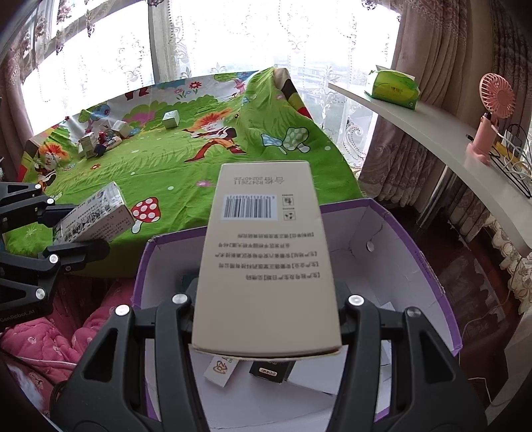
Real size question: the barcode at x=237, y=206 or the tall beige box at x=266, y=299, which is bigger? The tall beige box
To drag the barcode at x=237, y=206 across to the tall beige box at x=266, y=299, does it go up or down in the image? Down
